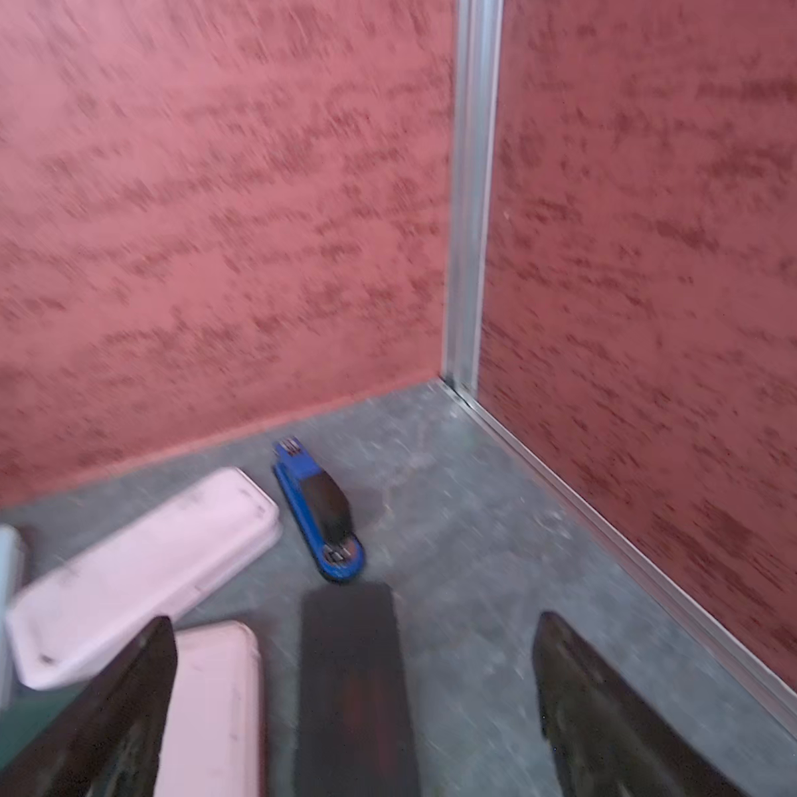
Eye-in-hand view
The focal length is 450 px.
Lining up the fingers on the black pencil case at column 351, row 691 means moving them 0.1 inches to the right and 7.4 inches down.
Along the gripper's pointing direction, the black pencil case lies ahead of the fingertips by 4.2 inches.
